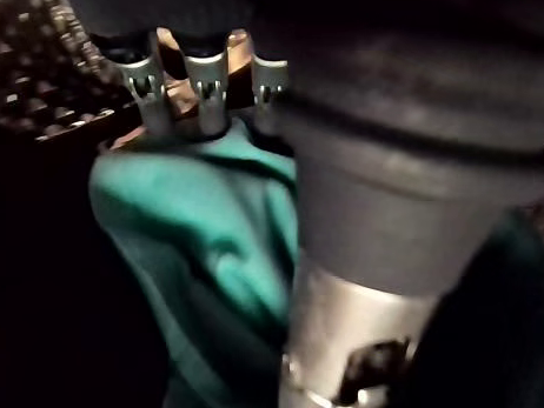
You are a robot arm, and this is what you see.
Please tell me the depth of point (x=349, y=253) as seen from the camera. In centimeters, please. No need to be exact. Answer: 6
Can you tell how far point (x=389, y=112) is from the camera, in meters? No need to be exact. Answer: 0.05
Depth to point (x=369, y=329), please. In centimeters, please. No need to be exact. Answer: 7
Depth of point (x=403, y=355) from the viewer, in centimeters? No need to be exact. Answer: 8
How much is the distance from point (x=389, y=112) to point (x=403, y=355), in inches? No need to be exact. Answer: 2
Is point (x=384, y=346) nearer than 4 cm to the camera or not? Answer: Nope.
